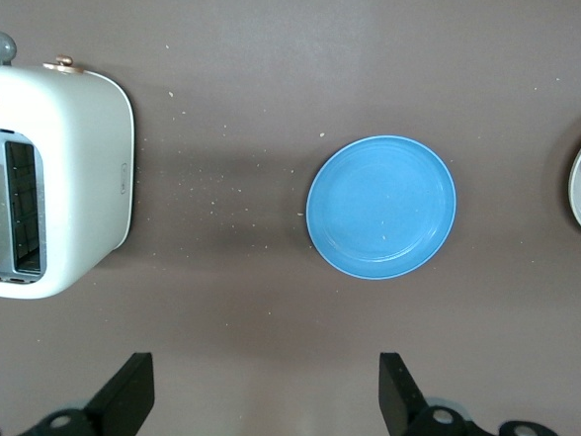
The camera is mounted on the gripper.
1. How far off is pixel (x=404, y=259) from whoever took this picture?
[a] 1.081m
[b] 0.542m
[b] 0.542m
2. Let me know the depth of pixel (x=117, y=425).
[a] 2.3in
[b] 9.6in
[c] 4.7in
[c] 4.7in
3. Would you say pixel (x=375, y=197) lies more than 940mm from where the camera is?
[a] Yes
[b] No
[b] No
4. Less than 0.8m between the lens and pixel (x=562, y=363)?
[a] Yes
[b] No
[a] Yes
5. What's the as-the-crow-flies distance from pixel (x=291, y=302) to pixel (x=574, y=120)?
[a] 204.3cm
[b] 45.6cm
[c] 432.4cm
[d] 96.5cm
[b] 45.6cm
